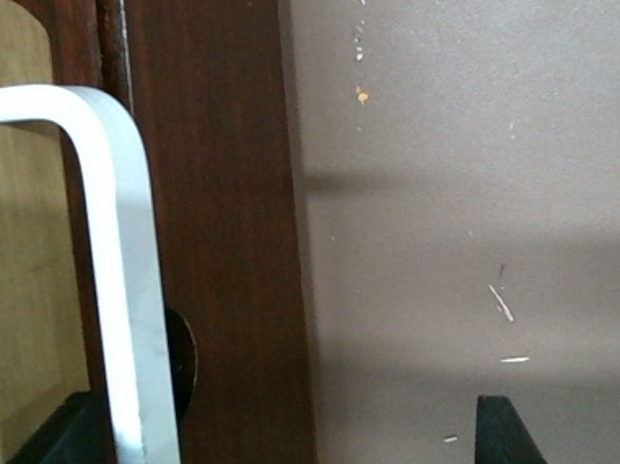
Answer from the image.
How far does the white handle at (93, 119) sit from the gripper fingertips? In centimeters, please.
9.0 centimeters.
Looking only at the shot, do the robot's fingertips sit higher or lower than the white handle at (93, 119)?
Lower.
